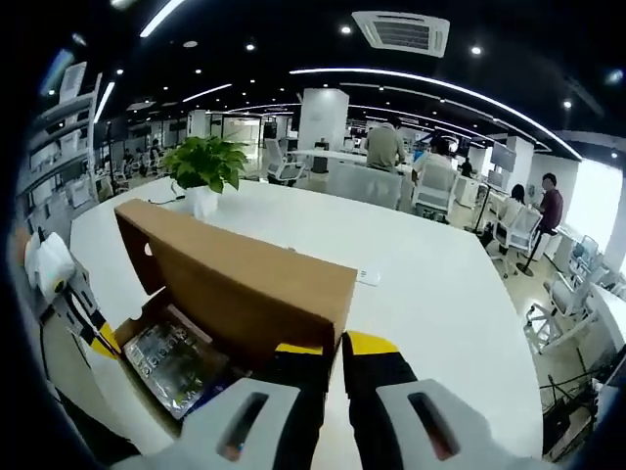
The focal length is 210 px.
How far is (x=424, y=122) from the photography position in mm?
4912

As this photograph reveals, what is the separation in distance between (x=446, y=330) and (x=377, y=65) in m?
4.390

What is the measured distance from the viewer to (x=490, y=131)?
13.881 ft

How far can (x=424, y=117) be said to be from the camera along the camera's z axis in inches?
191.13

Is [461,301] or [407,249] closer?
[461,301]

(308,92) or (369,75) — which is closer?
(369,75)

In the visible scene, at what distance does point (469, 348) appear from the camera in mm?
306

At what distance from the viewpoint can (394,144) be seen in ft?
7.555

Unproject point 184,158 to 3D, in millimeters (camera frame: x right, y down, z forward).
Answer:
(-511, -288, 556)

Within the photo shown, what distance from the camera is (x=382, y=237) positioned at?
70.8 cm

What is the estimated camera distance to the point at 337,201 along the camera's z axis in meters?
1.016

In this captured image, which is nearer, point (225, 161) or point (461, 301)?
point (461, 301)

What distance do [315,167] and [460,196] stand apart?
381.6 centimetres

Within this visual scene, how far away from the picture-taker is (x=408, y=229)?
0.794 metres

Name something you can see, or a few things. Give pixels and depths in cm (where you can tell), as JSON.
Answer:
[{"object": "silver pouch", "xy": [171, 357], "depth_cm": 18.2}, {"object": "lid", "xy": [236, 284]}, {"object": "potted plant", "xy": [203, 171], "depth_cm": 60.6}, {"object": "white table", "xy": [430, 294], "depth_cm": 45.7}]

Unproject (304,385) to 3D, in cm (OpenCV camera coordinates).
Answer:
(-0.9, 5.2, 6.0)

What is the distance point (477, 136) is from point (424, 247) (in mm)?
6524

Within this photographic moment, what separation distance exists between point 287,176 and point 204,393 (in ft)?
9.049
